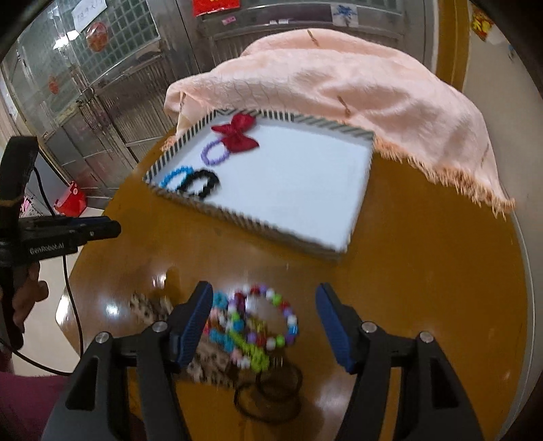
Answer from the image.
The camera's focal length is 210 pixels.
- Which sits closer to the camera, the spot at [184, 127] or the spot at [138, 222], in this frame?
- The spot at [138, 222].
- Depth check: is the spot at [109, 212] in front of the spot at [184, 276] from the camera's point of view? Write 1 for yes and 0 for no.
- 0
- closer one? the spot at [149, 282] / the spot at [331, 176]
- The spot at [149, 282] is closer to the camera.
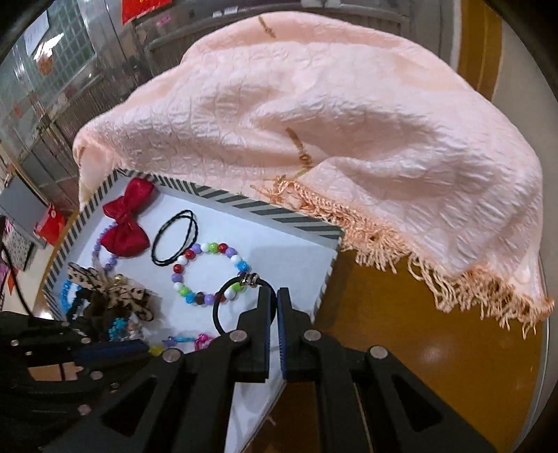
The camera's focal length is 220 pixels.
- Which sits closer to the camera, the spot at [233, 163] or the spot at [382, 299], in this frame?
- The spot at [382, 299].
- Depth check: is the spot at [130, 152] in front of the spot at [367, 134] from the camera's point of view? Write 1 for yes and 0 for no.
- 0
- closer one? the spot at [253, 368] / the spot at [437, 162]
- The spot at [253, 368] is closer to the camera.
